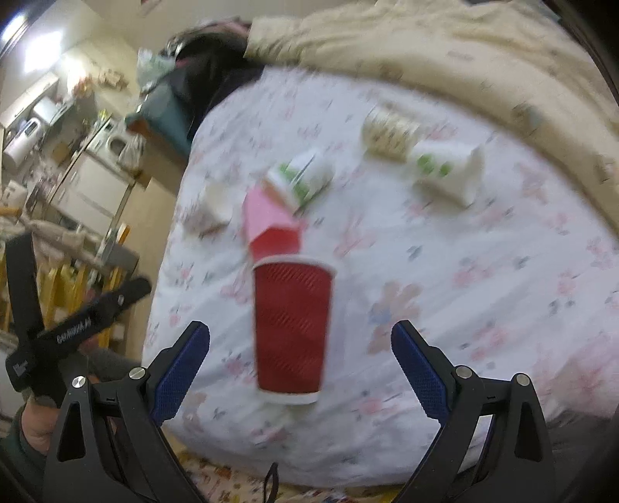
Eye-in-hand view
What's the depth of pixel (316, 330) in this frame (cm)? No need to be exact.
21

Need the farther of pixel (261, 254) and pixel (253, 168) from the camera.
pixel (253, 168)

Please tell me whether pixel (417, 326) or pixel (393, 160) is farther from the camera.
pixel (393, 160)

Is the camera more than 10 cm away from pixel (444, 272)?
yes

